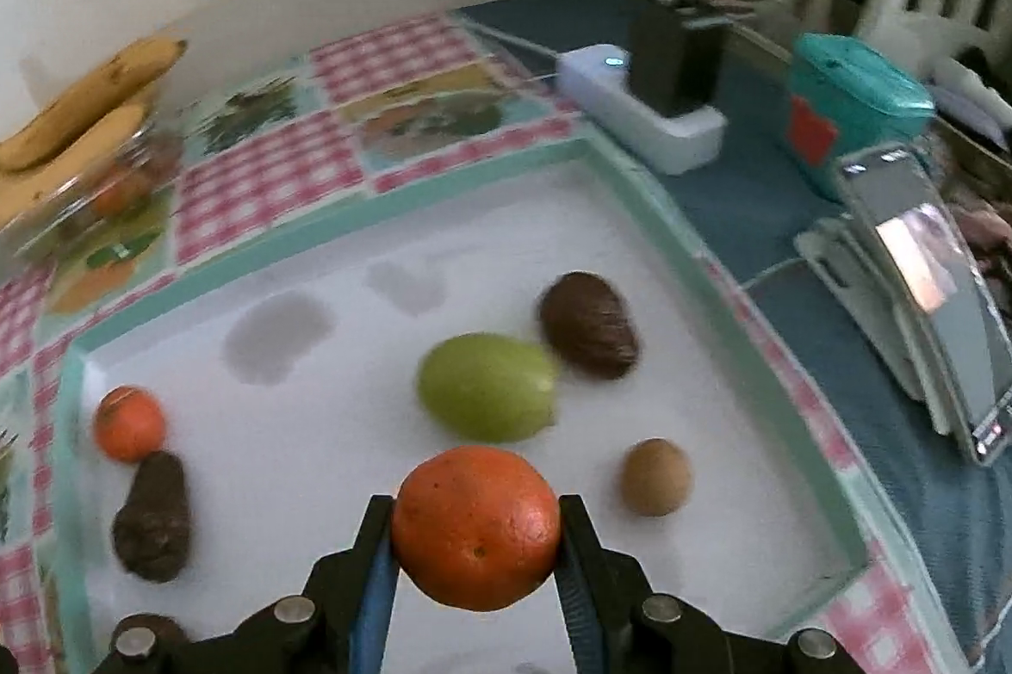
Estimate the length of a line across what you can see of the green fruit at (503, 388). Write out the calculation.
Actual size ≈ 4.8 cm
Edge pixels: (418, 383), (554, 391)
Size in the image = √((554 − 418)² + (391 − 383)²) = 136 px
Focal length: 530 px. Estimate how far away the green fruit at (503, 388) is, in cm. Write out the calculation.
Distance = focal length × actual size ÷ size in the image = 530 × 4.8 ÷ 136 = 18.7 cm
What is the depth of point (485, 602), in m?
0.10
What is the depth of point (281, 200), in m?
0.28
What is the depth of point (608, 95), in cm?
27.7
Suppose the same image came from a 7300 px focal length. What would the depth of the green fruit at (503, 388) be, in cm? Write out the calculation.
Distance = focal length × actual size ÷ size in the image = 7300 × 4.8 ÷ 136 = 257.6 cm
